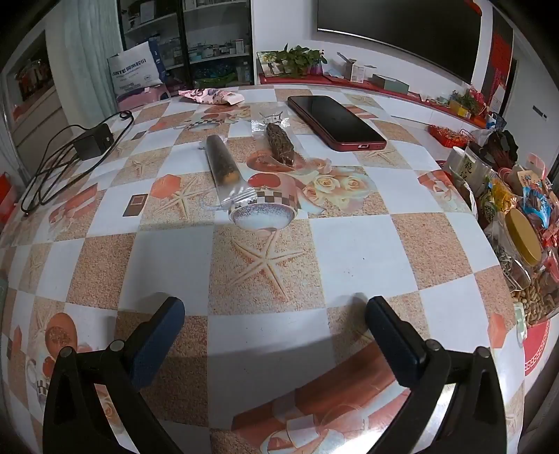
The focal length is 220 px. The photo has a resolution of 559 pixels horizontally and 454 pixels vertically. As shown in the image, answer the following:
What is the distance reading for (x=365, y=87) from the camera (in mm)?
1185

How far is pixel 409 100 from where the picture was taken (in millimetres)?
1245
